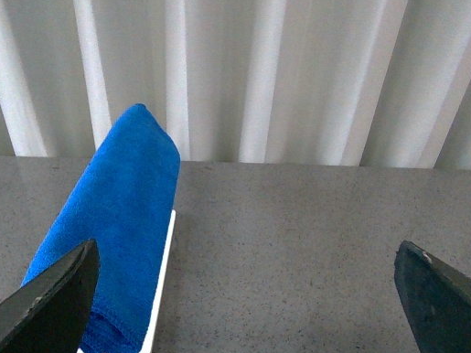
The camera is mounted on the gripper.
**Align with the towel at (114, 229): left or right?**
Pretty sure it's left.

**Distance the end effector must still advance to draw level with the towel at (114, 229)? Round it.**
The towel at (114, 229): 17 cm.

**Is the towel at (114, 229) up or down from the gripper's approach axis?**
Go down.

